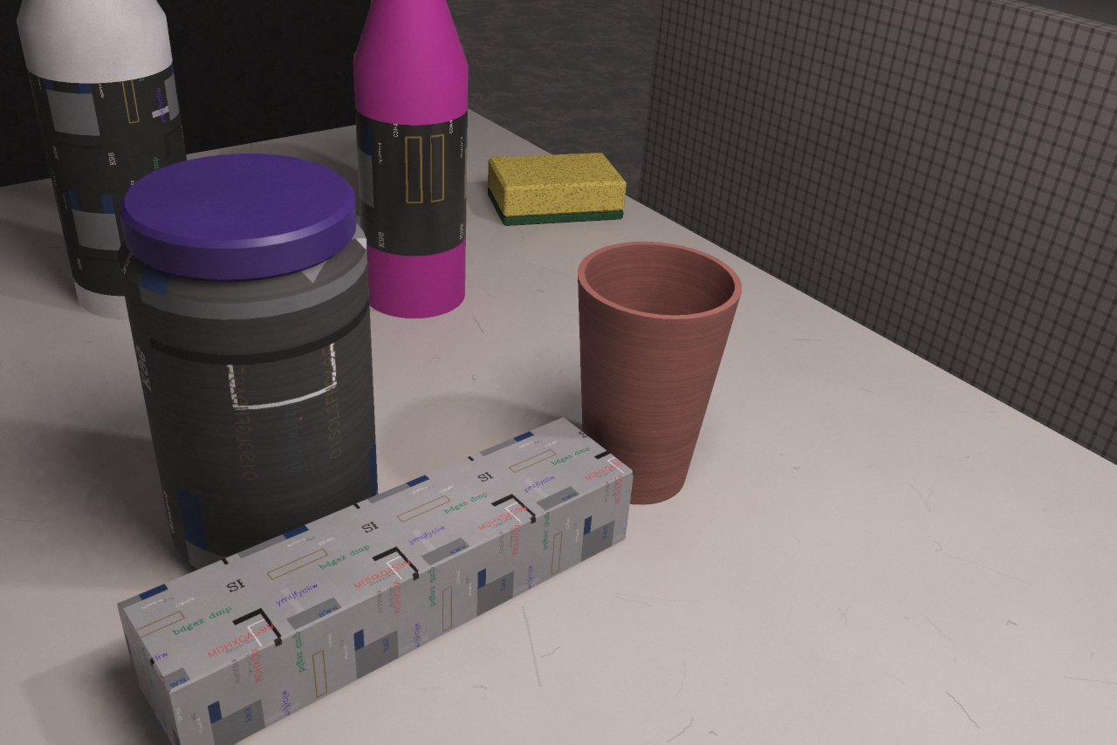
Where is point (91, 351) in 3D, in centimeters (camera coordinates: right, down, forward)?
(-24.7, -1.1, 54.0)

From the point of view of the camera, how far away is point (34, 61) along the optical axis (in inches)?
19.55

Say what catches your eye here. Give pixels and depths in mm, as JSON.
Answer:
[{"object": "jar", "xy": [250, 345], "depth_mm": 341}, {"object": "sponge", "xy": [555, 188], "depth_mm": 694}]

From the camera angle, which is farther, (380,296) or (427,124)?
(380,296)

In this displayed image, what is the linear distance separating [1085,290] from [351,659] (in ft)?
2.005

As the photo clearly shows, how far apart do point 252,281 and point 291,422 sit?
56 mm

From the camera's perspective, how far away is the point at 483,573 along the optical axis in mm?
388

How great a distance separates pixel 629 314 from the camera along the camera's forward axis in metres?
0.400

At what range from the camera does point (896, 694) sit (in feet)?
1.246

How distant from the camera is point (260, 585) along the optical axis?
35.4 cm

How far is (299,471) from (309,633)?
2.46 inches

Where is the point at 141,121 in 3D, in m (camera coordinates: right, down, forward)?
(-0.211, -0.127, 0.517)

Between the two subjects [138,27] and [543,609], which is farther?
[138,27]

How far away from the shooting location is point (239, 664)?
0.328 meters

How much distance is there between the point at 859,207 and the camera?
2.880 ft

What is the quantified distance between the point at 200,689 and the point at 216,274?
0.132 m

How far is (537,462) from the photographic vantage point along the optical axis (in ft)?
1.380

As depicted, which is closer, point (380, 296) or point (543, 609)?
point (543, 609)
